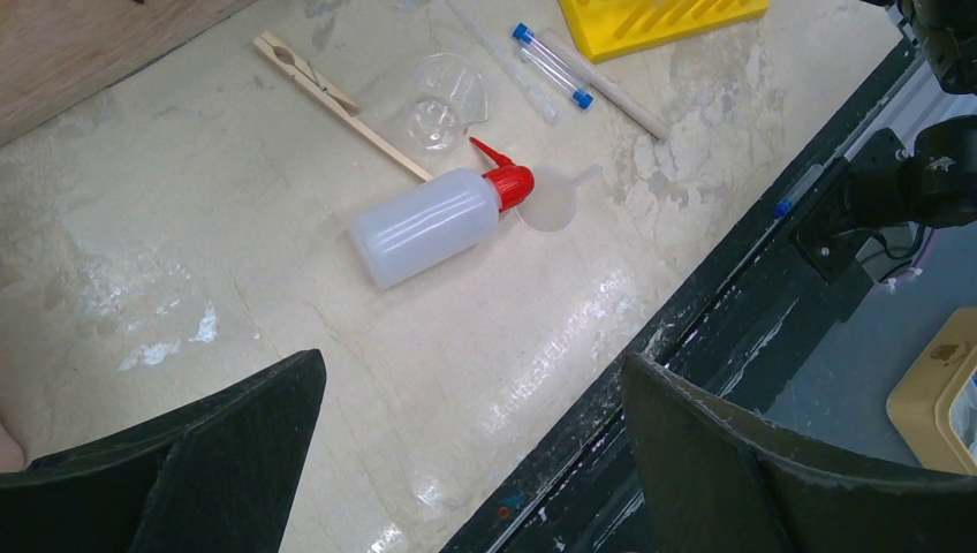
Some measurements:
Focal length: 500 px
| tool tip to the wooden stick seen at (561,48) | 39.0 cm |
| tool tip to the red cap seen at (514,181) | 26.6 cm |
